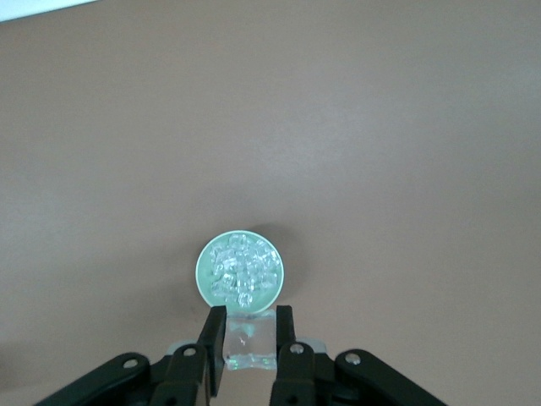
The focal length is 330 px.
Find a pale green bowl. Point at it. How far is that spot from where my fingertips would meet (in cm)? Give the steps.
Where the fingertips would meet: pixel (250, 323), depth ≈ 16.4 cm
Pale green bowl: pixel (262, 302), depth ≈ 50.7 cm
Forward = object depth − fingertip depth = 50.7 − 16.4 = 34.3 cm
Right of the fingertips ≈ -0.5 cm
Down from the fingertips ≈ 9.2 cm
Distance = √(forward² + right² + down²) = √(34.3² + (-0.5)² + 9.2²) = 35.5 cm
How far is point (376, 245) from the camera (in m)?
0.548
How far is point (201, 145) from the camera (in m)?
0.536
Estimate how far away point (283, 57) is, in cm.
52.9
